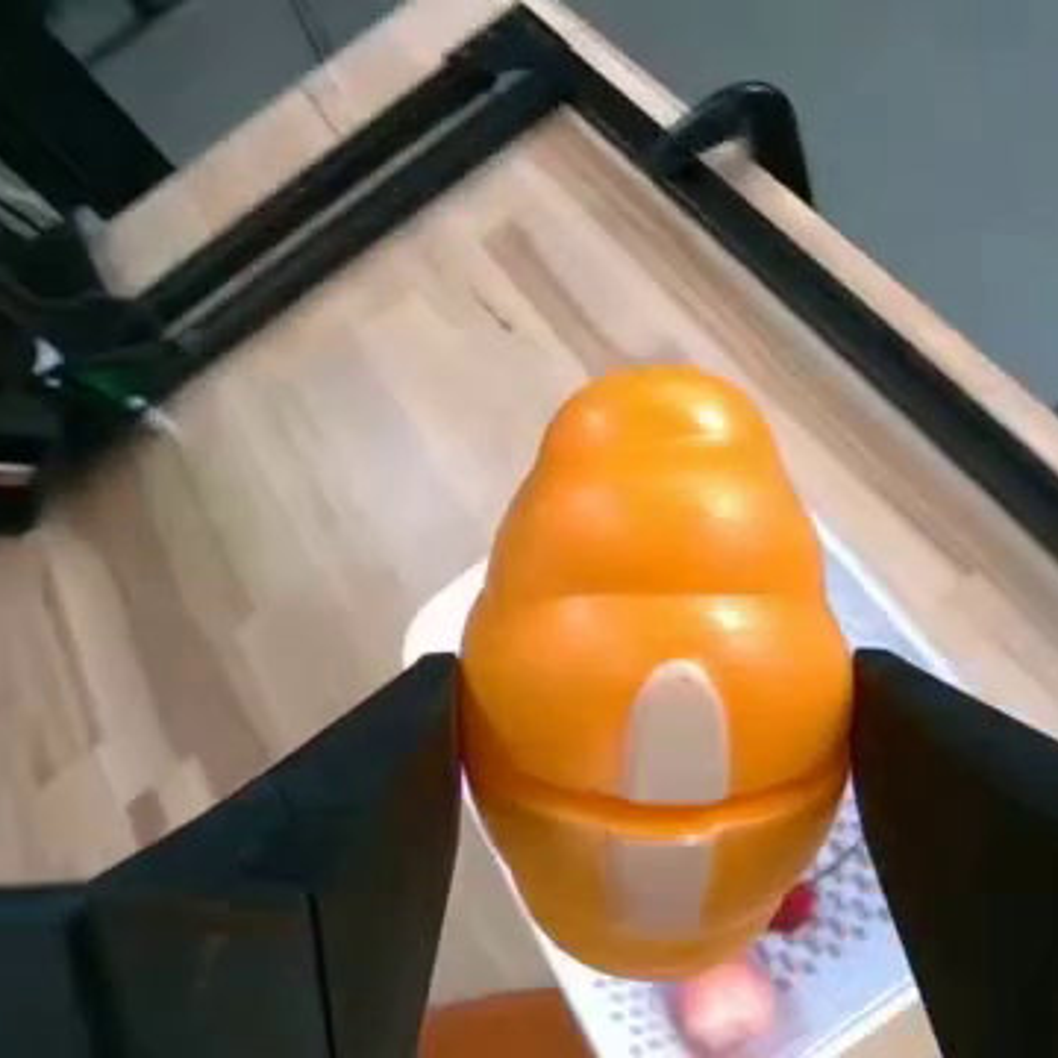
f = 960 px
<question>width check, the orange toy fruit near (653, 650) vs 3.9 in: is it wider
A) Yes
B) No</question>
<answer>B</answer>
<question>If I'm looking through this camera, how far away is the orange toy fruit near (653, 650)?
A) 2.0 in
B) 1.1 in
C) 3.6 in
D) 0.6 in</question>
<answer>C</answer>
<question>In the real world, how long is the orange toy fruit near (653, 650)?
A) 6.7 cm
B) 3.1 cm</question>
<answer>A</answer>
